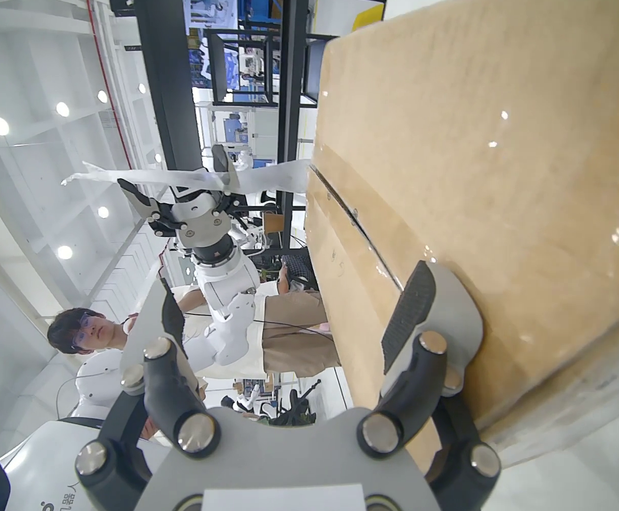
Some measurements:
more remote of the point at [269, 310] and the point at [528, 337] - the point at [269, 310]
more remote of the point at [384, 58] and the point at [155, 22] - the point at [155, 22]
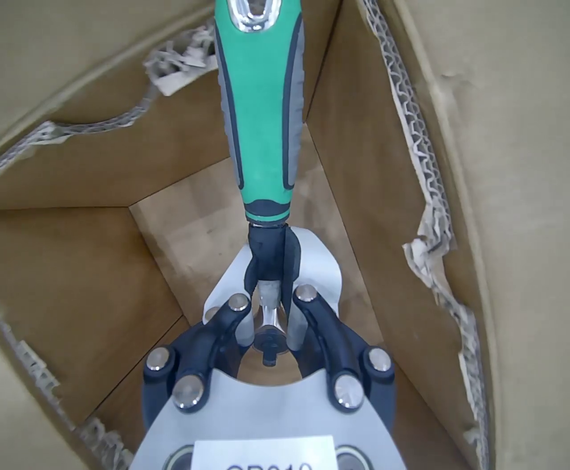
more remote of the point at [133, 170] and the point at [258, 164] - the point at [133, 170]
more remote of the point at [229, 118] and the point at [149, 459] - the point at [229, 118]
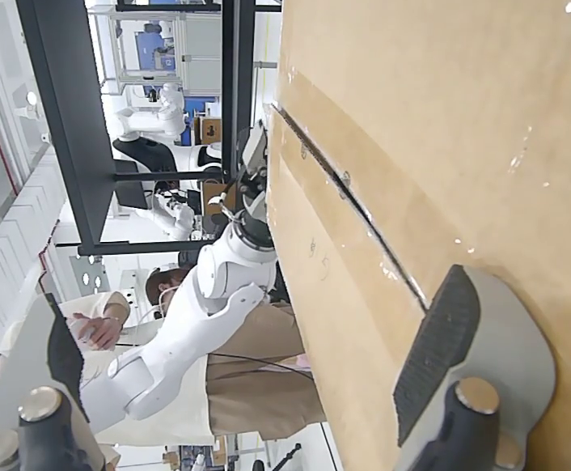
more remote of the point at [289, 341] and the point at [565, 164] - the point at [289, 341]
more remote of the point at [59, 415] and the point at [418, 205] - the point at [418, 205]
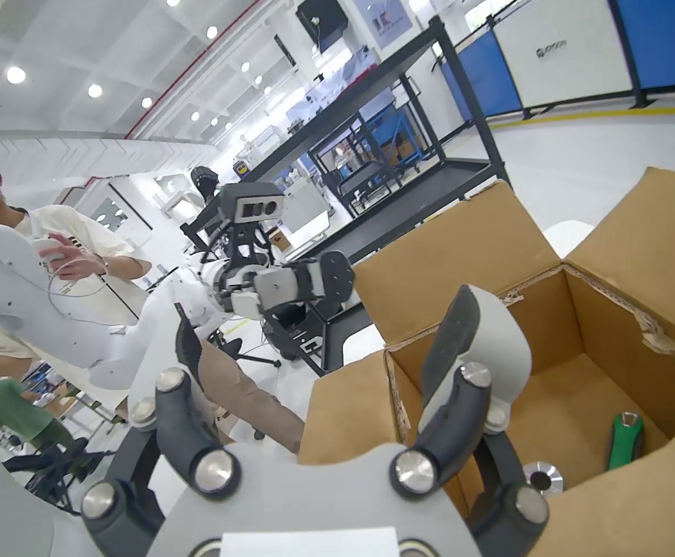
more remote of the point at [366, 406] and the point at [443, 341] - the point at [366, 406]
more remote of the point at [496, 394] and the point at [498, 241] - the point at [498, 241]
